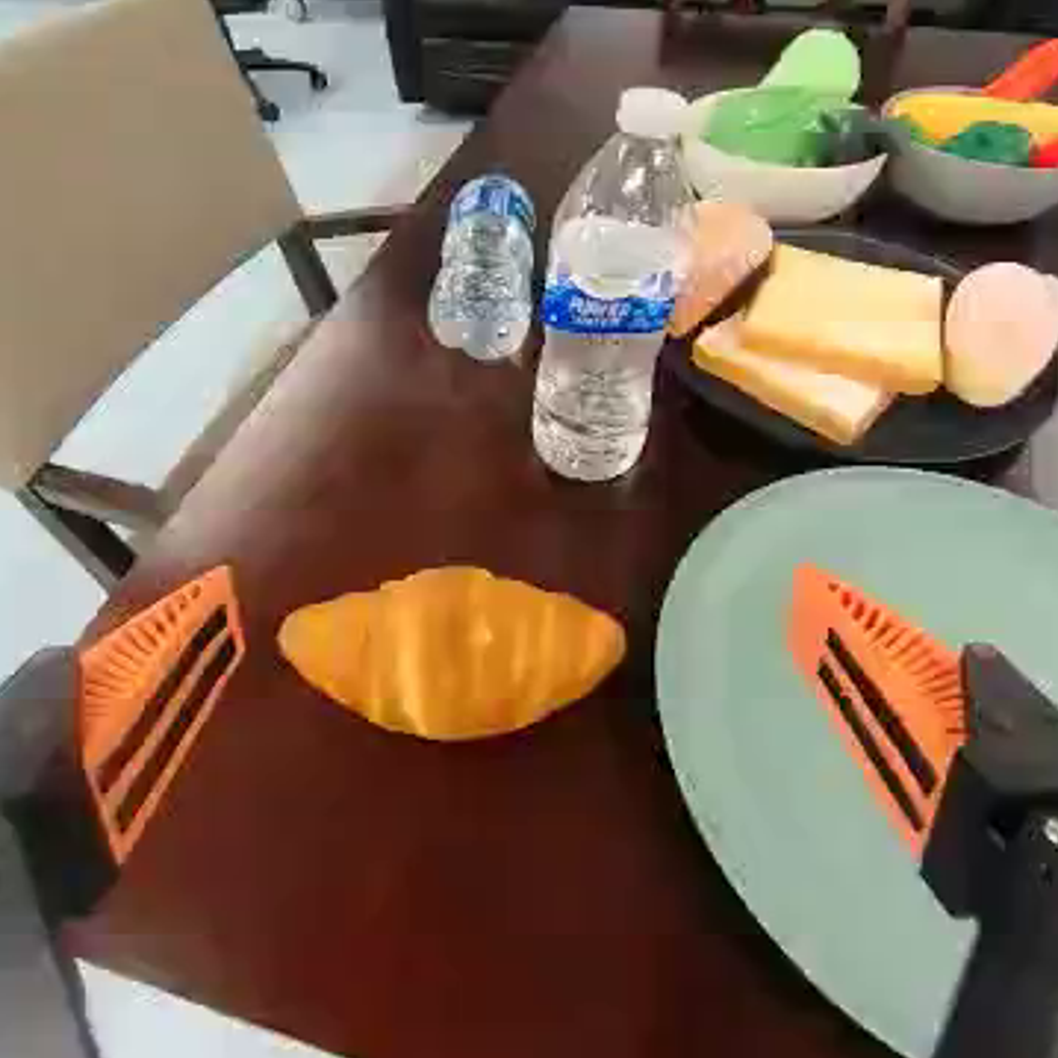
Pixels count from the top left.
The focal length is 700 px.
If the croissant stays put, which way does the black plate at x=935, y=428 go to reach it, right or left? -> left
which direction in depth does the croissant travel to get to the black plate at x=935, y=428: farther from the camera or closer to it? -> farther
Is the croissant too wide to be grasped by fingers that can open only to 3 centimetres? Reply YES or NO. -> YES
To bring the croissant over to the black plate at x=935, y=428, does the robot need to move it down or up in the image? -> up
